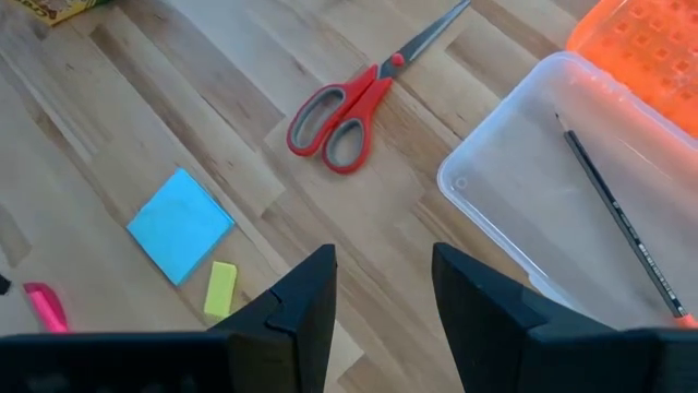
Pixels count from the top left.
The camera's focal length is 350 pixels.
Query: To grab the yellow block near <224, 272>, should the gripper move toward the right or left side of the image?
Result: left
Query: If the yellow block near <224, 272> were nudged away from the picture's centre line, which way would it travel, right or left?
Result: left
